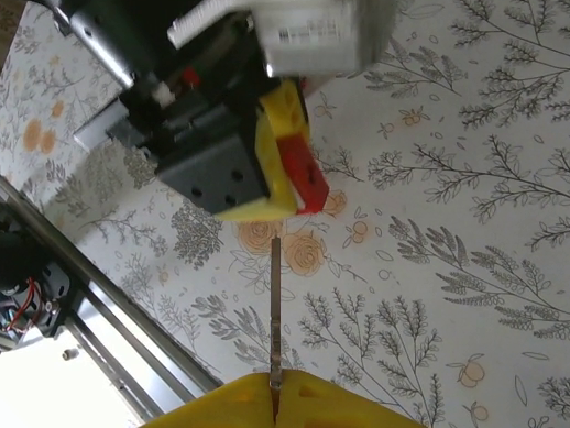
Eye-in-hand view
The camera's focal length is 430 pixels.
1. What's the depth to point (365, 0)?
The depth is 13.1 cm.
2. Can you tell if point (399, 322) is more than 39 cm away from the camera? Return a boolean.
false
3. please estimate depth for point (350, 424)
Roughly 7.1 cm from the viewpoint.
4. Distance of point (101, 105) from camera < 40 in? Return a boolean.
true
